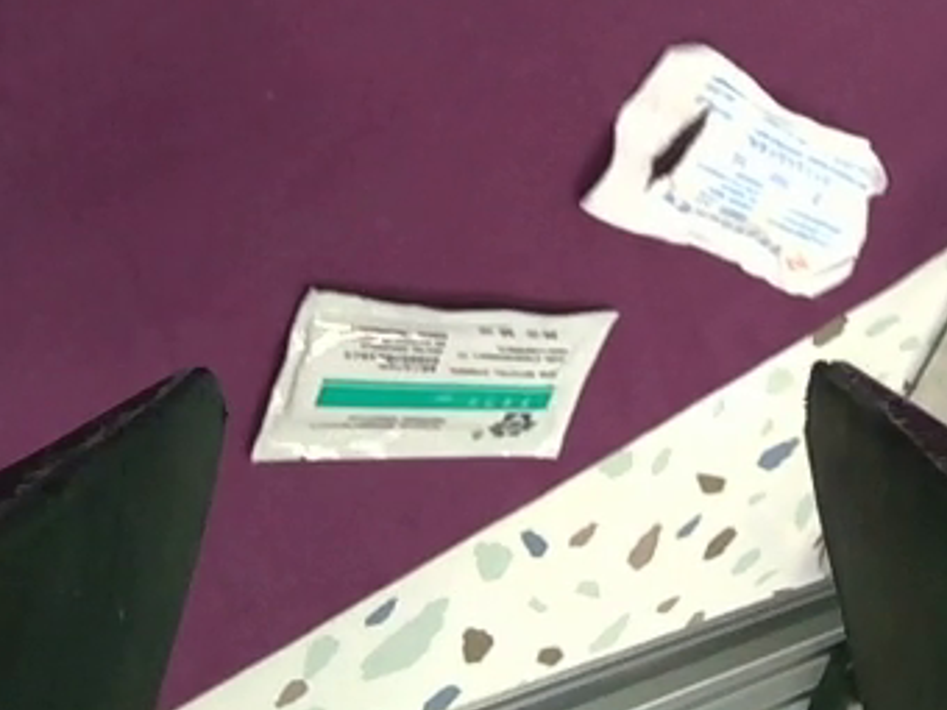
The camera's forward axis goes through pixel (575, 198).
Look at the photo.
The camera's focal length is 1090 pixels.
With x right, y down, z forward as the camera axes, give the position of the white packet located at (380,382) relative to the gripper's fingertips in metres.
[-0.040, 0.021, 0.120]
